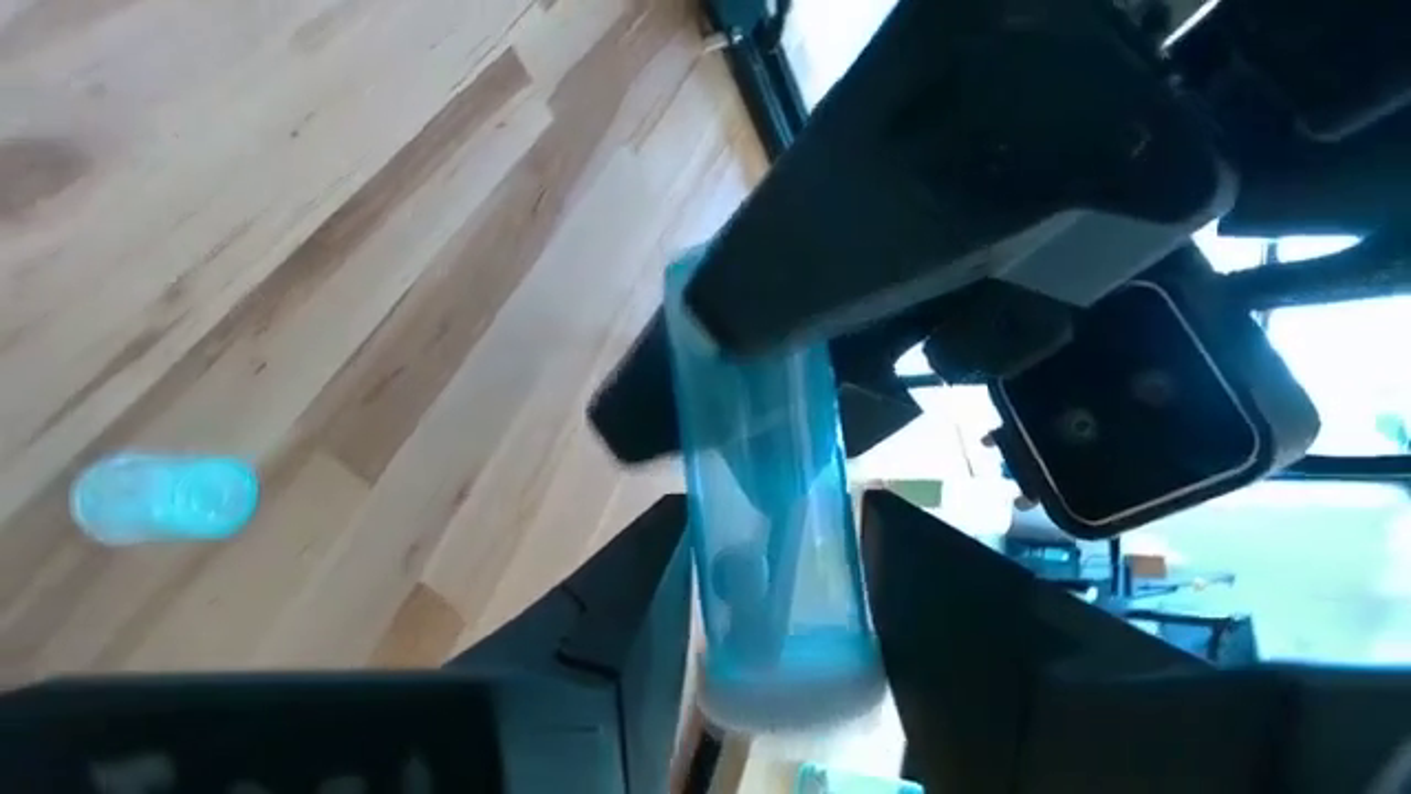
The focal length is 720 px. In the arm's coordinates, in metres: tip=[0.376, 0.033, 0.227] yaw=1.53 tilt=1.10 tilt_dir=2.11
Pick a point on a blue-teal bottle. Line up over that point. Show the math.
Blue-teal bottle: at (144, 497)
Where the gripper would land: (221, 509)
Error right in the image ≈ -0.013 m
Error up in the image ≈ 0.003 m
Image right, in the arm's axes = (cos(yaw), sin(yaw)) = (cos(1.53), sin(1.53)) = (0.041, 0.999)
Image up, in the arm's axes = (-sin(yaw), cos(yaw)) = (-0.999, 0.041)
Move = error right * image right + error up * image up = -0.013 * (0.041, 0.999) + 0.003 * (-0.999, 0.041) = (-0.004, -0.013) m
New position = tip + move = (0.376, 0.033) + (-0.004, -0.013) = (0.372, 0.020) m
Distance to move = sqrt((-0.004)^2 + (-0.013)^2) = 0.014 m
Lined up already (within 0.02 m)? 0.014 < 0.02, so yes
